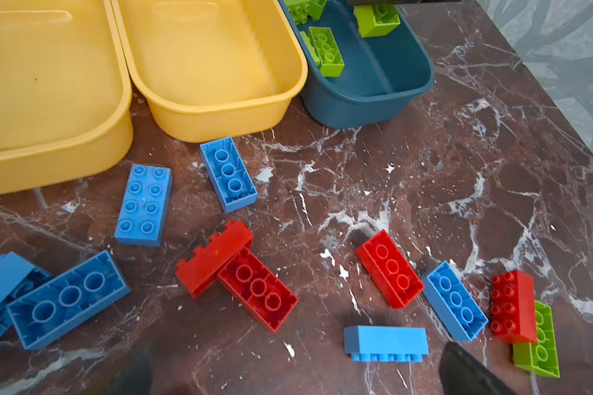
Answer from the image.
**Question:** Check whether the red lego at [393, 275] lies right of the TCP. Write 1 for yes and 0 for no.
**Answer:** 1

**Question:** Does the blue brick at [59, 305] appear on the left or right relative to the tool tip? Reply in plain English.
**Answer:** Hmm, left.

**Question:** For alignment with the blue lego at [451, 300], what lateral step should the arm take in centimetres? Reply in plain English.
**Answer:** 15.2 cm right, roughly.

**Question:** Give me the range from the camera to the blue brick at [59, 305]. Give it in centimetres. Reply in plain English.
**Answer:** 20.6 cm.

